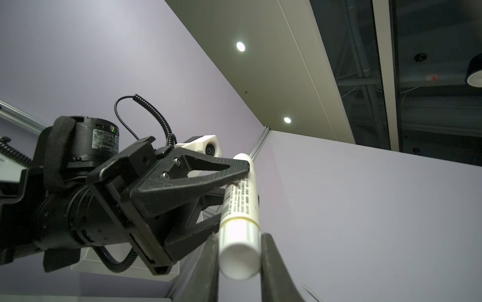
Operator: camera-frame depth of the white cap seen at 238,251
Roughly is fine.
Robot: The depth is 76 mm.
